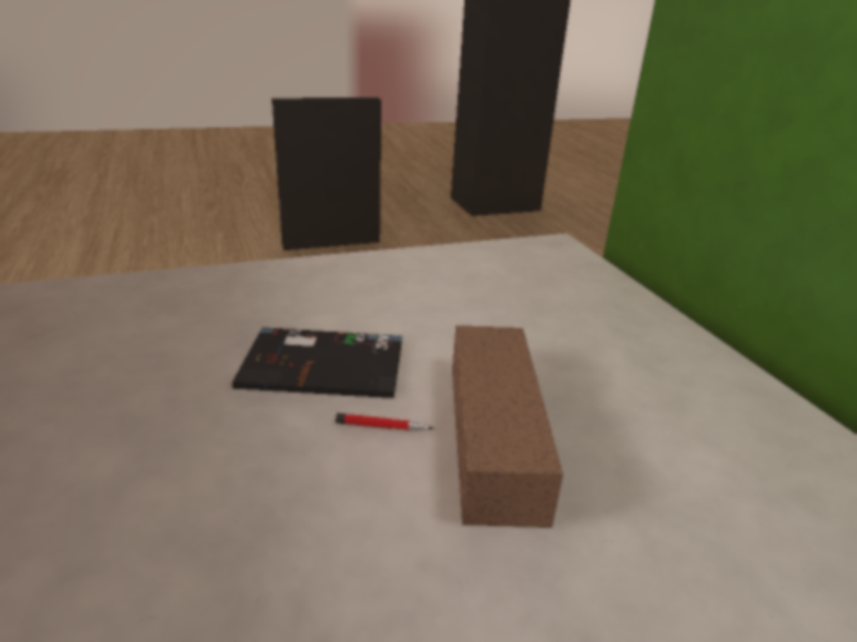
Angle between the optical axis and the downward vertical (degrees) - 61 deg
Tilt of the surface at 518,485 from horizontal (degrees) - 90 deg
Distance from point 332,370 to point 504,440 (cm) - 27.0 cm
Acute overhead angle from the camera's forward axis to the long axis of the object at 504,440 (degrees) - 2 deg
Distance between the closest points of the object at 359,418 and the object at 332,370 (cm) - 4.4 cm
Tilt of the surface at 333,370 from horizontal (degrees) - 0 deg
